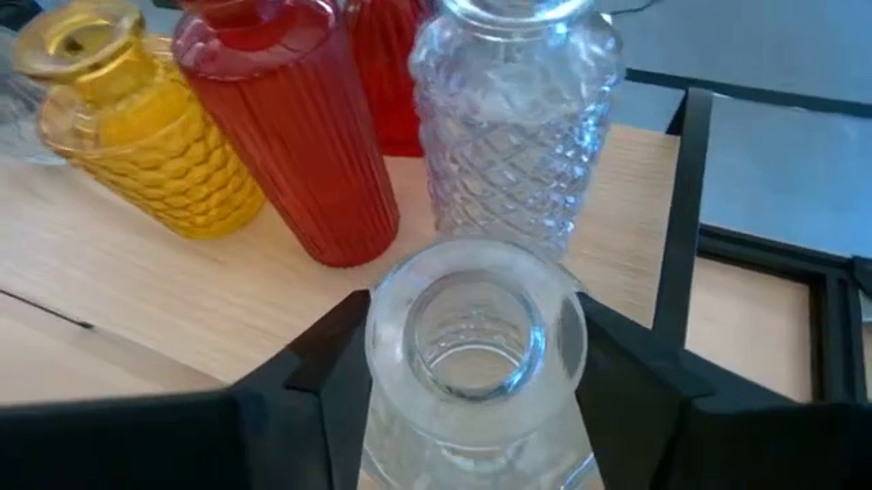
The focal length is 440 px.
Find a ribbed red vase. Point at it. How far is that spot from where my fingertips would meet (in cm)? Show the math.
Where the fingertips would meet: pixel (477, 317), depth ≈ 10.9 cm
Ribbed red vase: pixel (262, 53), depth ≈ 12.2 cm
Ahead = object depth − fingertip depth = 12.2 − 10.9 = 1.3 cm
Right of the fingertips ≈ -5.9 cm
Down from the fingertips ≈ -7.1 cm
Distance = √(ahead² + right² + down²) = √(1.3² + (-5.9)² + (-7.1)²) = 9.3 cm
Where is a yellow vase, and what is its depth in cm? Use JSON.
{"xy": [126, 123], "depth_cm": 16.5}
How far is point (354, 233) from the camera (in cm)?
19.1
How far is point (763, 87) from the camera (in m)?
1.528
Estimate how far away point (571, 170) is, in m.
0.124
